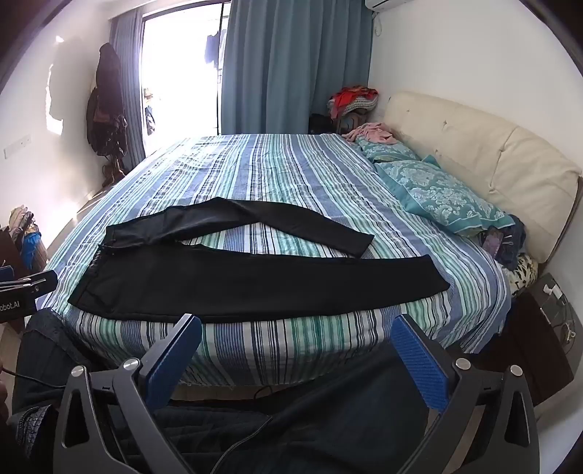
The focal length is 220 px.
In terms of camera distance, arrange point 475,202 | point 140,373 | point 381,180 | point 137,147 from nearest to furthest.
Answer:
1. point 140,373
2. point 475,202
3. point 381,180
4. point 137,147

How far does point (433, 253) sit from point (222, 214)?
0.688 metres

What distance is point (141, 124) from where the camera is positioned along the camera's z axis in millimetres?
2072

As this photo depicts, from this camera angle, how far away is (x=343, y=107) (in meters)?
2.081

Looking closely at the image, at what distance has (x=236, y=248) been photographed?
1.894 ft

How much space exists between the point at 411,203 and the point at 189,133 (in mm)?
3263

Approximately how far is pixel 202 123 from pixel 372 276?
3.316 metres

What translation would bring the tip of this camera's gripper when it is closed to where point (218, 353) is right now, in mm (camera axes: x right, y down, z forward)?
(-145, 155, 242)

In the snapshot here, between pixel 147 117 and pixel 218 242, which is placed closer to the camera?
pixel 218 242

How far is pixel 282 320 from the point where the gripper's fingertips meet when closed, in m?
0.300

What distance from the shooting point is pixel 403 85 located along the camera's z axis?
1521mm

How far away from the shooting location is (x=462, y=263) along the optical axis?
22.40 inches

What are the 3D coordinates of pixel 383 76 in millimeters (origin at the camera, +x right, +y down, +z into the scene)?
(996, -1957, 1807)

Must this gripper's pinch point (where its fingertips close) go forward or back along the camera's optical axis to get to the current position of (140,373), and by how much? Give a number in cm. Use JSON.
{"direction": "back", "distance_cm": 6.6}

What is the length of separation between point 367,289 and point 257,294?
238 mm

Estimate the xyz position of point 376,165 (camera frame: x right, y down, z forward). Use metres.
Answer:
(0.475, -0.498, 1.177)

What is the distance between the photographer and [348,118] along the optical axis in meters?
2.258

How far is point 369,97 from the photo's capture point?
2017mm

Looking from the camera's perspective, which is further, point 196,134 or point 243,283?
point 196,134

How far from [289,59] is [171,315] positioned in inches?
105.68

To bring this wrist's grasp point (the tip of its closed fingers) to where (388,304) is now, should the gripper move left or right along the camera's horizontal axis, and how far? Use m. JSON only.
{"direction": "right", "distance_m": 0.204}

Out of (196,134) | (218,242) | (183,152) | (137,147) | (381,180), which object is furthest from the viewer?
(196,134)

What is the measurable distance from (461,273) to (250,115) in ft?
8.696

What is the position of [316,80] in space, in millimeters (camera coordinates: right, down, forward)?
(258, -2054, 2130)

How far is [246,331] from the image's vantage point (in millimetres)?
390

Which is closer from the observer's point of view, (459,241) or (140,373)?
(140,373)

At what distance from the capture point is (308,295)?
453 millimetres
